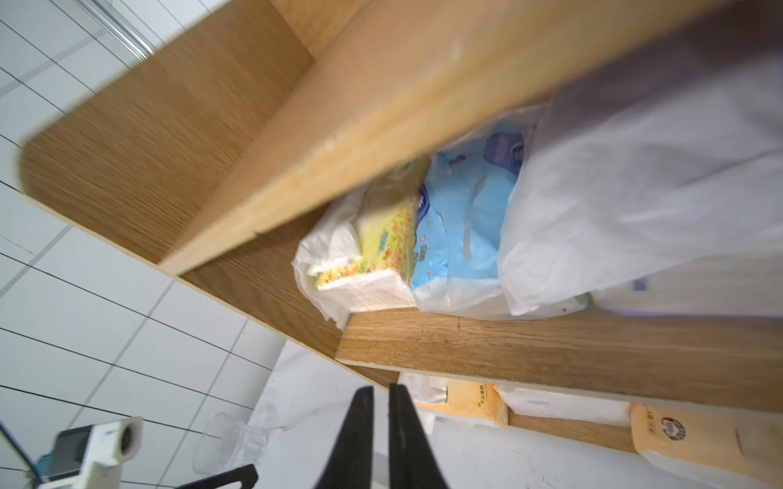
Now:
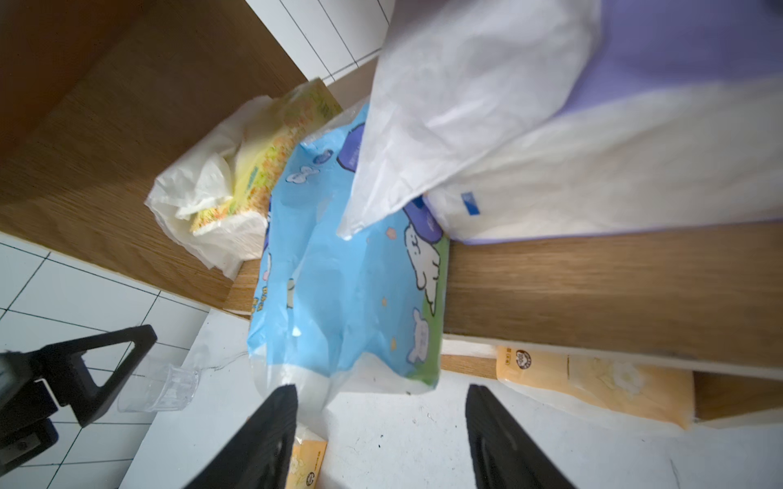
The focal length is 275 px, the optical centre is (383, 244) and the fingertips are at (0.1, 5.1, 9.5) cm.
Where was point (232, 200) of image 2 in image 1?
[362, 259]
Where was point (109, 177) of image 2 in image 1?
[263, 241]
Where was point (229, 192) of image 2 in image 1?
[359, 252]
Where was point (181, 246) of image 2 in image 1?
[308, 299]
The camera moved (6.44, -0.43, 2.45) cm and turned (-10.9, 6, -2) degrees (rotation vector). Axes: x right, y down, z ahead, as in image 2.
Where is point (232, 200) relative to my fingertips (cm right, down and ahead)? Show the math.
Same point in image 1: (362, 259)
Lens distortion: small
With the camera's turn undone = (362, 259) rotated by (10.9, -6, 2) degrees = (333, 205)
Shift in x = 333 − 232 = 101 px
Pixels from centre = 333 − 383 = -50 px
Depth = (focal length × move right − pixels from centre × move ahead) / shift = (275 × 6.44 − (-50) × 2.45) / 101 = (1771 − (-122.5)) / 101 = 1893.5 / 101 = 18.7 cm
Right of the camera ≈ -10.3 cm
Down from the camera ≈ -2.8 cm
From the fingertips = (right, down, depth) − fingertips = (-10.3, -2.8, 18.7) − (0.1, 5.1, 9.5) = (-10.4, -7.9, 9.2) cm
Would closing now pinch that exact spot? no
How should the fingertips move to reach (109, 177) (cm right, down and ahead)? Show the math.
Same point in image 1: (263, 241)
Lens distortion: small
With the camera's turn undone = (263, 241) rotated by (10.9, -6, 2) degrees = (225, 181)
Shift in x = 225 − 109 = 116 px
Pixels from centre = 225 − 383 = -158 px
Depth = (focal length × move right − pixels from centre × move ahead) / shift = (275 × 6.44 − (-158) × 2.45) / 116 = (1771 − (-387.1)) / 116 = 2158.1 / 116 = 18.6 cm
Right of the camera ≈ -18.7 cm
Down from the camera ≈ -4.3 cm
From the fingertips = (right, down, depth) − fingertips = (-18.7, -4.3, 18.6) − (0.1, 5.1, 9.5) = (-18.8, -9.4, 9.1) cm
Would closing now pinch that exact spot? no
